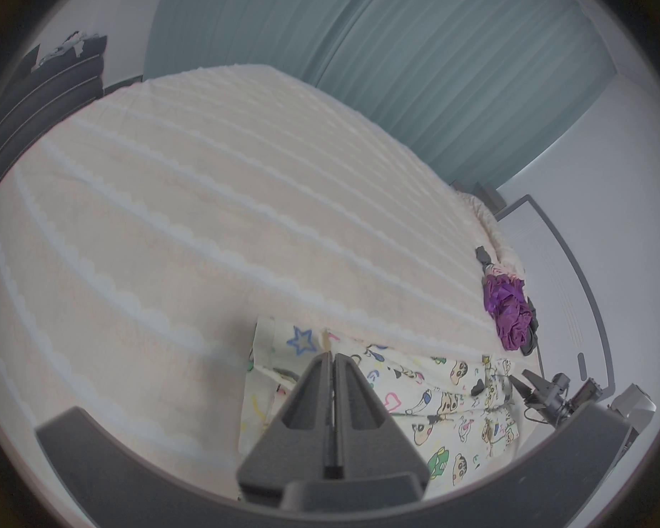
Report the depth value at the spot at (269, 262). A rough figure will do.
18 cm.
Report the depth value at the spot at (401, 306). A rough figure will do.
24 cm.
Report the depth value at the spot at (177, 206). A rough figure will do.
15 cm.
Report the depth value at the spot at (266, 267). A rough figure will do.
17 cm.
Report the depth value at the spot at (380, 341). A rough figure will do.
20 cm.
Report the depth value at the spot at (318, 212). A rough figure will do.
25 cm.
